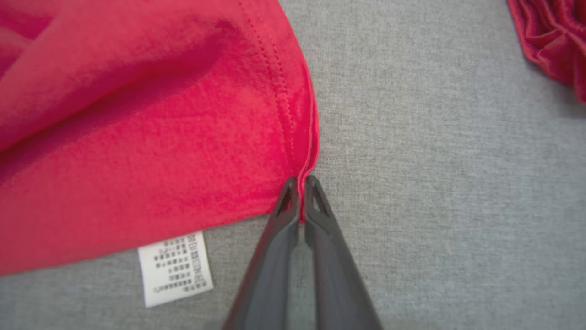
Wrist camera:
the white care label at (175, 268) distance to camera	8.9 centimetres.
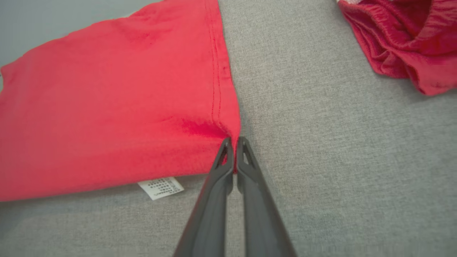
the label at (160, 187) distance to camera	15.5 centimetres.
